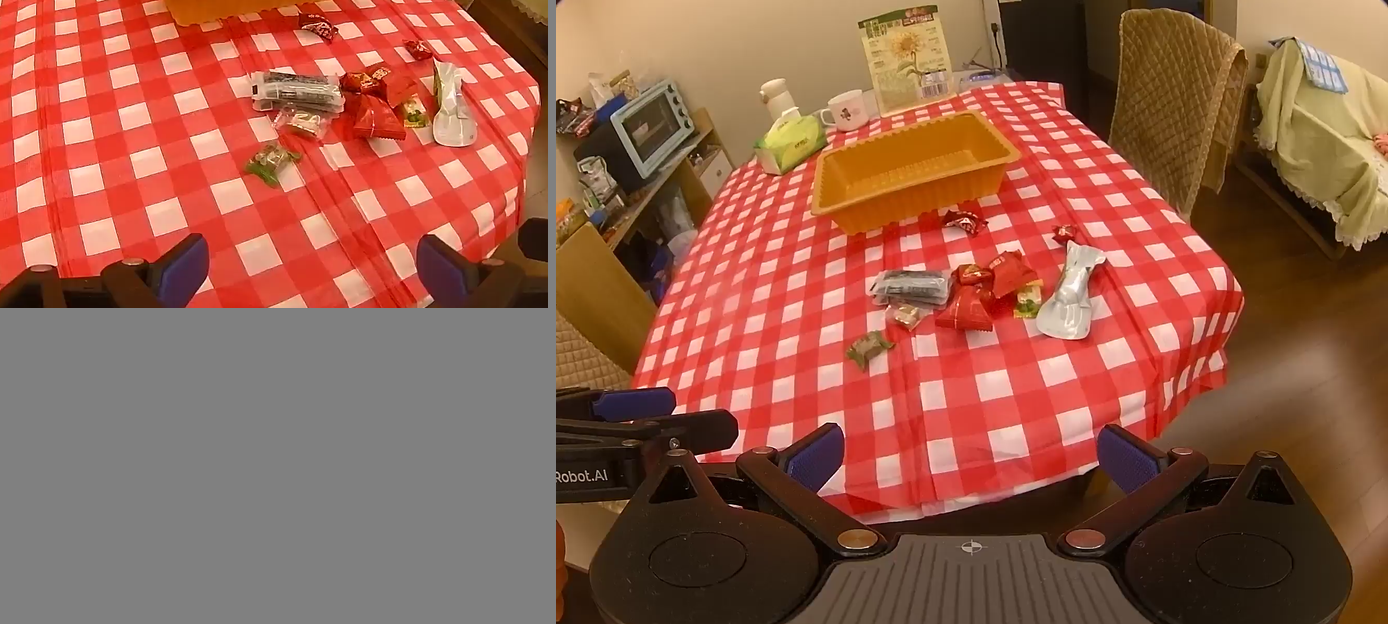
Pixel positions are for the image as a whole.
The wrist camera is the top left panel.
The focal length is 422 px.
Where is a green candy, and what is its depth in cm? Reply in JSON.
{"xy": [270, 162], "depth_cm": 35.0}
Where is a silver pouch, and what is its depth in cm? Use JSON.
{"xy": [453, 114], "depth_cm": 42.3}
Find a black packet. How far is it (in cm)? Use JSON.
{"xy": [296, 88], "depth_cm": 39.6}
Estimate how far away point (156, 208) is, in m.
0.319
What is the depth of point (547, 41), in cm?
196.8
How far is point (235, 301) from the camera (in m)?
0.287
